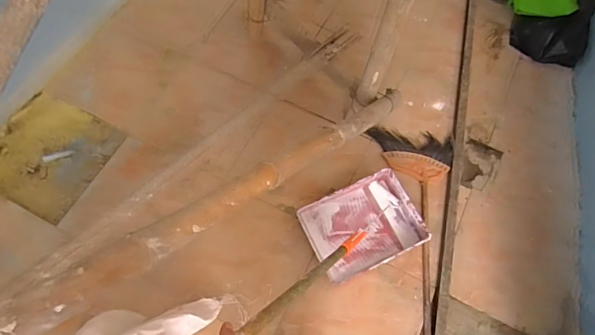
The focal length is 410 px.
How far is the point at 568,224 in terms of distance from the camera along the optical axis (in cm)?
144.0

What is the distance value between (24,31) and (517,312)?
1.563 metres

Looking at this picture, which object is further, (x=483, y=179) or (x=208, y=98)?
(x=208, y=98)

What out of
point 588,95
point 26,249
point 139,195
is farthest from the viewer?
point 588,95

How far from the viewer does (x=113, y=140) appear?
1.554m

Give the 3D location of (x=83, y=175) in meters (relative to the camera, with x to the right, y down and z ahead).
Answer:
(-0.777, 0.027, 1.501)

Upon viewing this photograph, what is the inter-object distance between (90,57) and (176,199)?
78.9cm

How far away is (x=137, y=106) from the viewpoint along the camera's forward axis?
5.319 ft

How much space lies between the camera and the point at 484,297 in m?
1.348

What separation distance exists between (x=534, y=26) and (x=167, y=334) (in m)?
1.773

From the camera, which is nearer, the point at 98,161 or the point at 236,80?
the point at 98,161

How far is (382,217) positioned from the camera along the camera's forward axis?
1416mm

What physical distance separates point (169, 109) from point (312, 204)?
70.2cm

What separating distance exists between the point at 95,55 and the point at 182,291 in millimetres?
1011

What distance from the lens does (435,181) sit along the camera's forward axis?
1486 mm

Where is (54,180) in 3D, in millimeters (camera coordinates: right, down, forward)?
(-875, 45, 1486)

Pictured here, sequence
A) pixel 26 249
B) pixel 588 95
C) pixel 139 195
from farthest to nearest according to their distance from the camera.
1. pixel 588 95
2. pixel 26 249
3. pixel 139 195

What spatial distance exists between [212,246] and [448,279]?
79.5cm

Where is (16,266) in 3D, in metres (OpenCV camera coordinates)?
(-0.930, 0.327, 1.365)

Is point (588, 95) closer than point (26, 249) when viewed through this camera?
No

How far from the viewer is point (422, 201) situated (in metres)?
1.466

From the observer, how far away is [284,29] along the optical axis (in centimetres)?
167.5

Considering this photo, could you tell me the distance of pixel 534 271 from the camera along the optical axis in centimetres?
139.2
